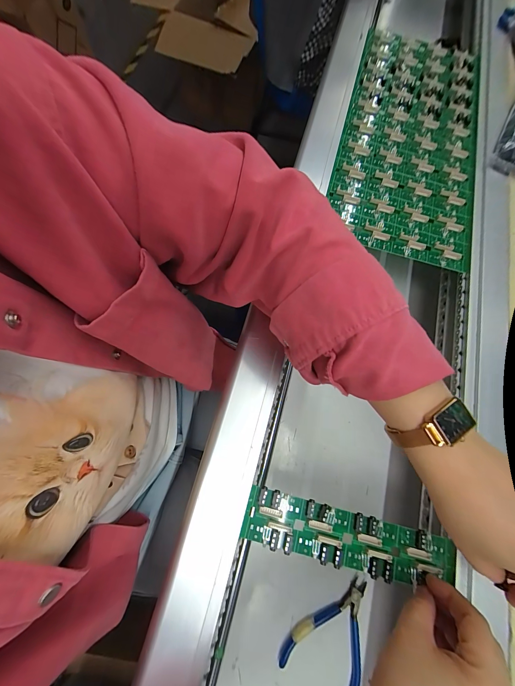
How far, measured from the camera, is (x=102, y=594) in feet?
0.84

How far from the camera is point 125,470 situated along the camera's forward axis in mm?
269

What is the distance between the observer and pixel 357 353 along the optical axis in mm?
169

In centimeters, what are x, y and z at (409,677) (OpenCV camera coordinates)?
(8.9, 19.6, 16.3)

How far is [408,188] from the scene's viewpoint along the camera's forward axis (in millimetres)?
356

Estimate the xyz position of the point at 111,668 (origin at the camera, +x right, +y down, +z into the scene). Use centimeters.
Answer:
(-31.8, 70.9, 60.5)

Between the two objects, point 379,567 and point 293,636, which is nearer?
point 379,567

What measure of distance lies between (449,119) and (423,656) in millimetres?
584

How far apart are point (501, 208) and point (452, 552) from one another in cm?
39.2

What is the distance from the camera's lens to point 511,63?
1.438ft

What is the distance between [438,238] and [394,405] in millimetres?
272

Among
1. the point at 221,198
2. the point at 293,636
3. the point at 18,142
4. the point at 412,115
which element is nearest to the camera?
the point at 18,142

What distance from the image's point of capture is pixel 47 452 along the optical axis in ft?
0.61

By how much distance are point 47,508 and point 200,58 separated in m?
1.86

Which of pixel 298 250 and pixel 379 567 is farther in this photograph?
pixel 379 567

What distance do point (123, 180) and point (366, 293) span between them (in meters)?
0.14

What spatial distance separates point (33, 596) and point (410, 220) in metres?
0.48

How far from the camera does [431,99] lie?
1.332 feet

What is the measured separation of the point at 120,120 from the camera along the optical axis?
0.13 metres

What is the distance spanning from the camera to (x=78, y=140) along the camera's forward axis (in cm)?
12.6

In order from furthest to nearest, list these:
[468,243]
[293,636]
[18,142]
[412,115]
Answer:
[412,115], [468,243], [293,636], [18,142]

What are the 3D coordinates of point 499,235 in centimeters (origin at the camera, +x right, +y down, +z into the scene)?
(29.4, -13.0, 33.7)

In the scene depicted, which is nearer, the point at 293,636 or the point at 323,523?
the point at 323,523
